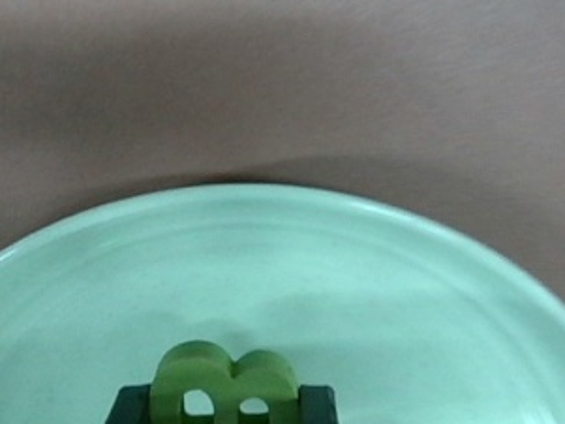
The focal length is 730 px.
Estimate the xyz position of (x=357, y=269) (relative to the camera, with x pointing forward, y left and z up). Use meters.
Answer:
(0.175, -0.018, -0.013)

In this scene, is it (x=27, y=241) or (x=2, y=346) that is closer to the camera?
(x=27, y=241)

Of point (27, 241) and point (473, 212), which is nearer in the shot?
point (27, 241)

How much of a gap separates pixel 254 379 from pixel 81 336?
0.055 m

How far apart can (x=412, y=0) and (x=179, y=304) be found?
9.1cm

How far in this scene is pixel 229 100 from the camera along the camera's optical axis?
17.0cm

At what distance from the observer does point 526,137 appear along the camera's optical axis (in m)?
0.173

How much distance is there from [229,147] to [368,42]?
0.134 feet

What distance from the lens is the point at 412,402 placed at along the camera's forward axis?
0.615ft

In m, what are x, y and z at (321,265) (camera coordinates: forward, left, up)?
(0.176, -0.009, -0.012)

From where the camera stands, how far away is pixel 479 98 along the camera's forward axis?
170 mm

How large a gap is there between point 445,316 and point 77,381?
0.093 m

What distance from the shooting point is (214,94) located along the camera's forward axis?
0.556ft

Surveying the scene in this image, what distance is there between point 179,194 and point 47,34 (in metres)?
0.051

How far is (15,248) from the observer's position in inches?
6.15

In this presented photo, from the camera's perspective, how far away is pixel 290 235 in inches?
6.75

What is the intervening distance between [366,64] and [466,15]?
0.025m

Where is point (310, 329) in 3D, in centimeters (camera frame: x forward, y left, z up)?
(18.2, -0.7, -2.9)

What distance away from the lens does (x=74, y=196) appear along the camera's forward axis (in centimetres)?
17.6

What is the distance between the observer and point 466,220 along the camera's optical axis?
17.8cm
